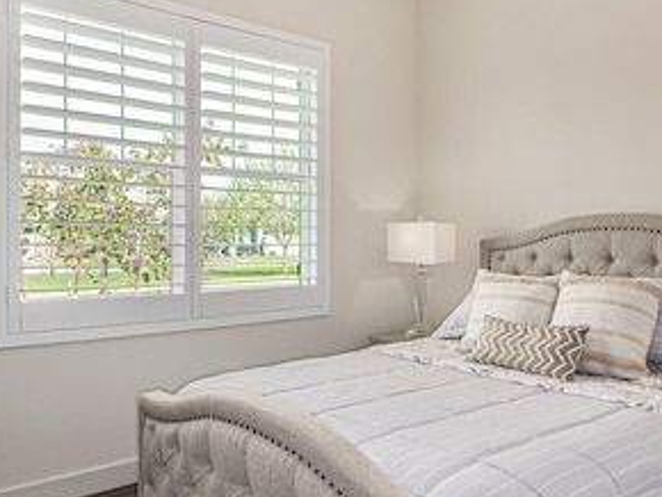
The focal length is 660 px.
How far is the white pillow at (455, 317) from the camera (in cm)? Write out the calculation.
Edges: (473, 290), (432, 337)
True size ≈ 30.8 cm
Apparent size = √((473 − 432)² + (337 − 290)²) = 62 px
Depth = focal length × true size / apparent size = 660 × 30.8 / 62 = 327.9 cm
